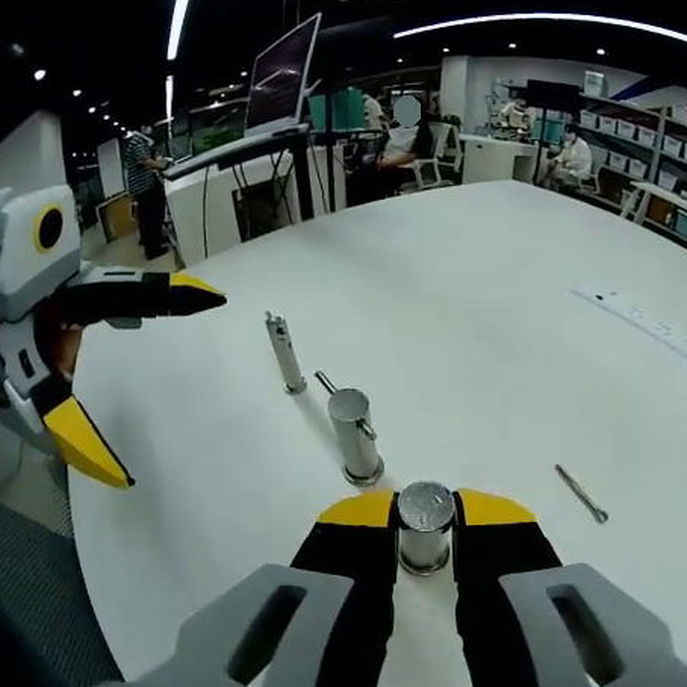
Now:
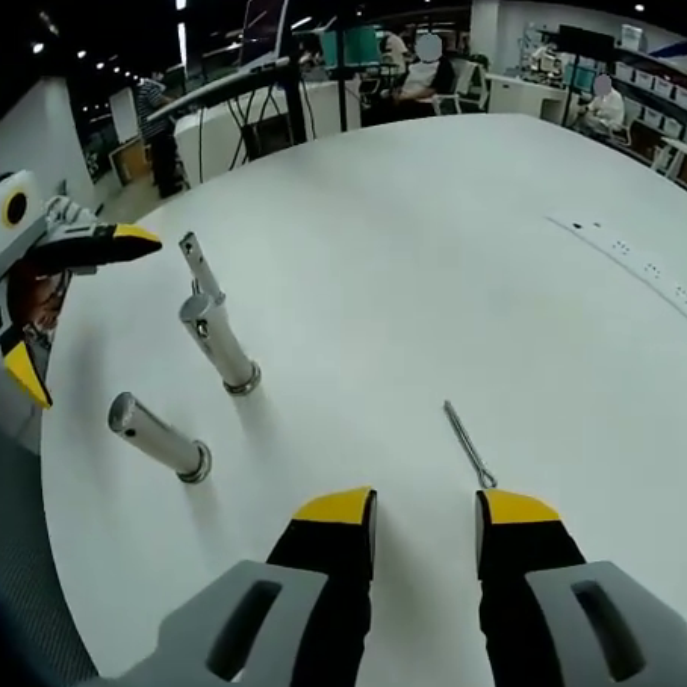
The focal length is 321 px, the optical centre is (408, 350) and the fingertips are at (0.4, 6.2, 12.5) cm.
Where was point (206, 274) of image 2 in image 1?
[286, 352]
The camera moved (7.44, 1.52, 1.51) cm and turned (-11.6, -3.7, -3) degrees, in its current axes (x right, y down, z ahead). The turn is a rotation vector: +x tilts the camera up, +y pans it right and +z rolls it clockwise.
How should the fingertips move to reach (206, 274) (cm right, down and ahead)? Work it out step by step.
In image 1: (286, 352)
Lens distortion: too large to triangulate
Estimated depth ≈ 19.8 cm
Right of the camera ≈ -14.9 cm
Down from the camera ≈ -5.6 cm
From the fingertips = (right, down, depth) − fingertips = (-14.9, -5.6, 19.8) − (0.4, 6.2, 12.5) = (-15.3, -11.8, 7.3) cm
Between the fingers? no
